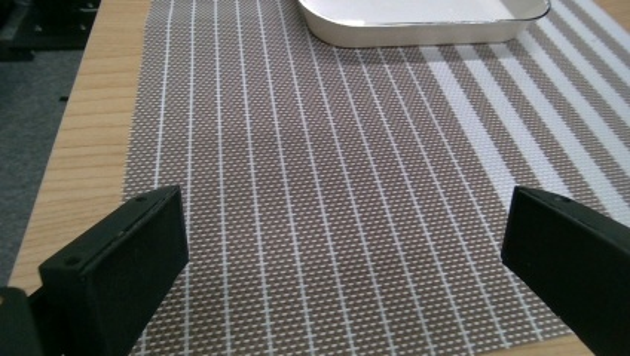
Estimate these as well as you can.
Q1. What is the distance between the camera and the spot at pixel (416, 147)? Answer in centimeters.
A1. 14.8 centimeters

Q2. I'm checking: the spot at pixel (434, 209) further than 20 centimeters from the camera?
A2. nope

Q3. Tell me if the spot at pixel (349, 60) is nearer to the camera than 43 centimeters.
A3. yep

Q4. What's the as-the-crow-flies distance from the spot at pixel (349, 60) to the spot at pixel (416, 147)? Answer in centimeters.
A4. 6.4 centimeters

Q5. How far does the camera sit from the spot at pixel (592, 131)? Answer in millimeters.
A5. 162 millimeters

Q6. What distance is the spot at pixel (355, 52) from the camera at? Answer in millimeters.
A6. 180 millimeters

